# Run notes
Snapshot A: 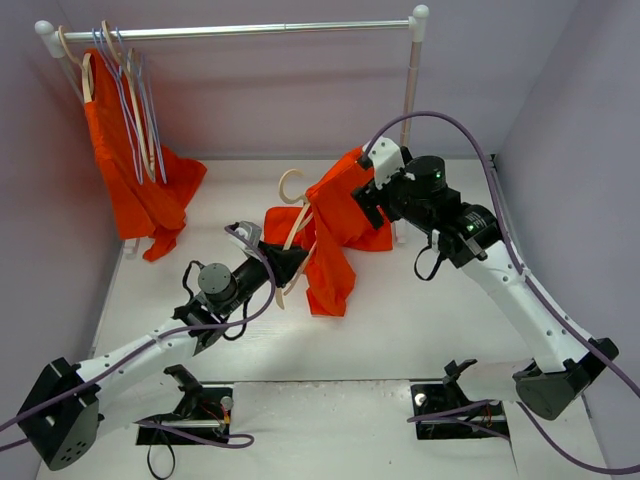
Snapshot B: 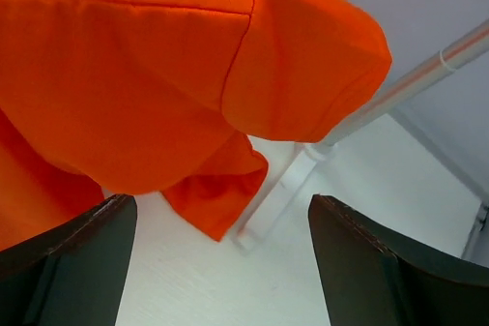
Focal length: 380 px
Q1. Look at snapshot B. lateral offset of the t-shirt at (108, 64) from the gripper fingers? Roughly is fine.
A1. Left by 55 millimeters

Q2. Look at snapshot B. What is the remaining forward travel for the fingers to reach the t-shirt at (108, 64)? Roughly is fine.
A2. 69 millimeters

